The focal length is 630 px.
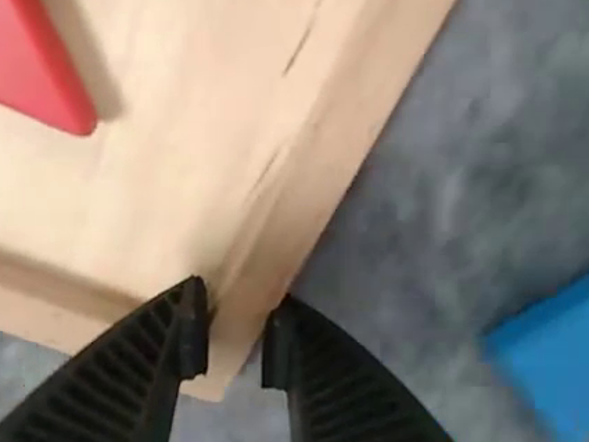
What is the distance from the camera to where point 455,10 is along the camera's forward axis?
0.346ft

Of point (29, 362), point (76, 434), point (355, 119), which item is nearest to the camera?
point (76, 434)

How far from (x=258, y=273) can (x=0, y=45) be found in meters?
0.06

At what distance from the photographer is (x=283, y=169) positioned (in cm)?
11.7

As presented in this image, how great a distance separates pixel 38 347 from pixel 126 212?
0.04 metres

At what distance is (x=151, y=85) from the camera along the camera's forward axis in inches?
4.38

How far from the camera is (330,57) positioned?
0.11 m

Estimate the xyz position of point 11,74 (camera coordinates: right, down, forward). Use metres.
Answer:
(-0.047, -0.025, 0.102)

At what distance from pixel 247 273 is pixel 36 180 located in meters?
0.04

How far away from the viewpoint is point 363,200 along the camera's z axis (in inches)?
4.70

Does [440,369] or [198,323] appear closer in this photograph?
[198,323]

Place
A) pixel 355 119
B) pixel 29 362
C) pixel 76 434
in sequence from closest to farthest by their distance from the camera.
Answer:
pixel 76 434 → pixel 355 119 → pixel 29 362

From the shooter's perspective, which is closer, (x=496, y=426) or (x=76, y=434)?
(x=76, y=434)

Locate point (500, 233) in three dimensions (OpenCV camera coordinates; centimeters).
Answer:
(3.9, 0.2, 12.5)

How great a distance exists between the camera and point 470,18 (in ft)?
0.35

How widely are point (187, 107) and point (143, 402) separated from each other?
0.171ft

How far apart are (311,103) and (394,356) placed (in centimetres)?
5.7

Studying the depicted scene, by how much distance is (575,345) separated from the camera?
12.6 centimetres

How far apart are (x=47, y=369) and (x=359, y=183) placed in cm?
7.6

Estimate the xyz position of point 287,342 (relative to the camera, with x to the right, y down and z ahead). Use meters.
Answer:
(-0.001, 0.021, 0.111)

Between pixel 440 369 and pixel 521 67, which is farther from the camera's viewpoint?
pixel 440 369

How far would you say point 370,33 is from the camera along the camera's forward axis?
0.10 m

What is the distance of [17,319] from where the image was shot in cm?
12.1
